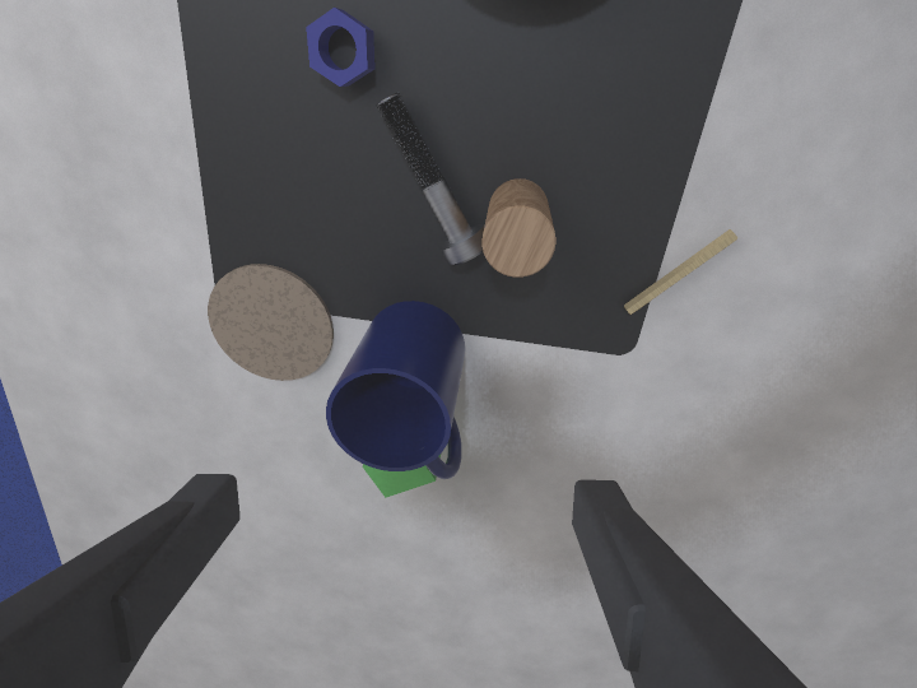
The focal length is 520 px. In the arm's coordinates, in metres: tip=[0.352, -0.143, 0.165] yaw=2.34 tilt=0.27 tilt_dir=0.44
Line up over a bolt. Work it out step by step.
Bolt: at (433, 186)
Going straight down, the gripper lands at: (483, 200)
Error right in the image ≈ -0.028 m
Error up in the image ≈ 0.012 m
Image right, in the arm's axes = (cos(yaw), sin(yaw)) = (cos(2.34), sin(2.34)) = (-0.696, 0.718)
Image up, in the arm's axes = (-sin(yaw), cos(yaw)) = (-0.718, -0.696)
Move = error right × image right + error up × image up = -0.028 × (-0.696, 0.718) + 0.012 × (-0.718, -0.696) = (0.011, -0.028) m
Goal = tip + move = (0.352, -0.143) + (0.011, -0.028) = (0.363, -0.171) m
Length of the move = √(0.011² + (-0.028)²) = 0.030 m
Lined up before the move (within 0.02 m)? 0.030 ≥ 0.02, so no
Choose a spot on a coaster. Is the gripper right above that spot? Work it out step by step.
Coaster: at (270, 321)
Going straight down, the gripper lands at: (483, 200)
Error right in the image ≈ -0.151 m
Error up in the image ≈ -0.092 m
Image right, in the arm's axes = (cos(yaw), sin(yaw)) = (cos(2.34), sin(2.34)) = (-0.696, 0.718)
Image up, in the arm's axes = (-sin(yaw), cos(yaw)) = (-0.718, -0.696)
Move = error right × image right + error up × image up = -0.151 × (-0.696, 0.718) + (-0.092) × (-0.718, -0.696) = (0.171, -0.044) m
Goal = tip + move = (0.352, -0.143) + (0.171, -0.044) = (0.523, -0.187) m
Length of the move = √(0.171² + (-0.044)²) = 0.177 m
Lined up (within 0.02 m)? 0.177 ≥ 0.02, so no
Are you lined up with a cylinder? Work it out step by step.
Cylinder: at (518, 229)
Going straight down, the gripper lands at: (483, 200)
Error right in the image ≈ 0.023 m
Error up in the image ≈ 0.002 m
Image right, in the arm's axes = (cos(yaw), sin(yaw)) = (cos(2.34), sin(2.34)) = (-0.696, 0.718)
Image up, in the arm's axes = (-sin(yaw), cos(yaw)) = (-0.718, -0.696)
Move = error right × image right + error up × image up = 0.023 × (-0.696, 0.718) + 0.002 × (-0.718, -0.696) = (-0.017, 0.015) m
Goal = tip + move = (0.352, -0.143) + (-0.017, 0.015) = (0.335, -0.128) m
Length of the move = √((-0.017)² + 0.015²) = 0.023 m
Lined up (within 0.02 m)? 0.023 ≥ 0.02, so no
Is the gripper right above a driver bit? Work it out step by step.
Driver bit: at (682, 272)
Going straight down, the gripper lands at: (483, 200)
Error right in the image ≈ 0.127 m
Error up in the image ≈ -0.039 m
Image right, in the arm's axes = (cos(yaw), sin(yaw)) = (cos(2.34), sin(2.34)) = (-0.696, 0.718)
Image up, in the arm's axes = (-sin(yaw), cos(yaw)) = (-0.718, -0.696)
Move = error right × image right + error up × image up = 0.127 × (-0.696, 0.718) + (-0.039) × (-0.718, -0.696) = (-0.060, 0.118) m
Goal = tip + move = (0.352, -0.143) + (-0.060, 0.118) = (0.292, -0.025) m
Length of the move = √((-0.060)² + 0.118²) = 0.132 m
Lined up (within 0.02 m)? 0.132 ≥ 0.02, so no
